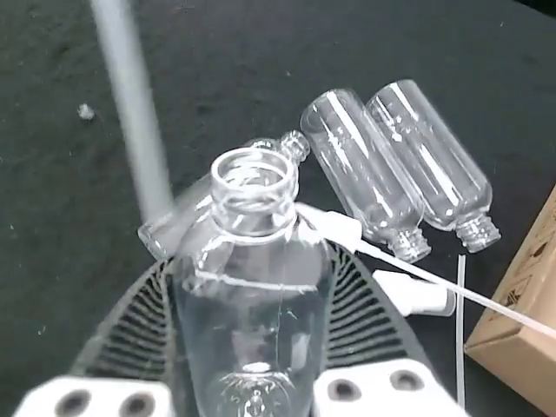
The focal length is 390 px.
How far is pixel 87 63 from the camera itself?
12.10 inches

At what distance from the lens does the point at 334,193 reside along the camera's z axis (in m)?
0.26

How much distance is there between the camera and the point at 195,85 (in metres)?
0.30

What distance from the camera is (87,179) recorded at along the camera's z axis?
255 millimetres

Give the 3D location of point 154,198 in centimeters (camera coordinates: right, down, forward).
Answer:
(-7.5, -0.4, 25.0)

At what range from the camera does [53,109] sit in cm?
28.3

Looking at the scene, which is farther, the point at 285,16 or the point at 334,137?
the point at 285,16

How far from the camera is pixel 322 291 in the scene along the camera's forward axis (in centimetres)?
11.0

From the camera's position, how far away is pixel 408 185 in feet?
0.74

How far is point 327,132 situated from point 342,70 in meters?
0.09

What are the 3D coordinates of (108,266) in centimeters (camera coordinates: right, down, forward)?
(-9.5, 3.5, 22.7)

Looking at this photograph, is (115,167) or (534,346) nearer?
(534,346)

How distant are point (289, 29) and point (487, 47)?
0.17 metres

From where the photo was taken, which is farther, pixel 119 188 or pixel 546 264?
pixel 119 188

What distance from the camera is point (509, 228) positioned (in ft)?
0.82

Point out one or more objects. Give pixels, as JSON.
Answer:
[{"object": "clear bottle", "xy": [252, 291]}]

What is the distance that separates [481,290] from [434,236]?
0.04m

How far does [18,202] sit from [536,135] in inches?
13.89
